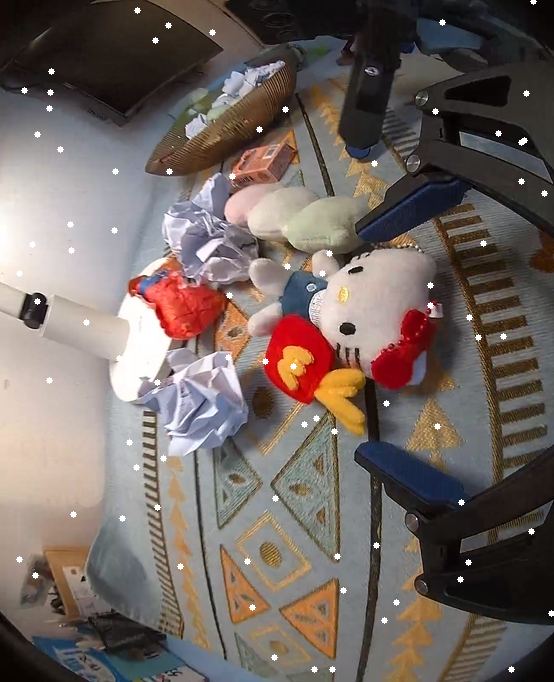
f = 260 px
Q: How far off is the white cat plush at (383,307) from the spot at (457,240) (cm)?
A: 7.6
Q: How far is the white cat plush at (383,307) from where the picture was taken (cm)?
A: 9.3
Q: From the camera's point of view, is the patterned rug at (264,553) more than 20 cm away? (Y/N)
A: N
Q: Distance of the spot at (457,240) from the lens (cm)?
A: 11.3
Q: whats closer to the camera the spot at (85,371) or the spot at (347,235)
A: spot at (347,235)
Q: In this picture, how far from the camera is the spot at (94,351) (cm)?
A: 22.9
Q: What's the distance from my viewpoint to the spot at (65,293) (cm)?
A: 25.6
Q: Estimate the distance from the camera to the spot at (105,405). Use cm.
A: 28.5
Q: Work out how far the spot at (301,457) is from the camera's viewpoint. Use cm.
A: 13.4
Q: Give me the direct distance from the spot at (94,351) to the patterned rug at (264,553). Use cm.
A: 25.1
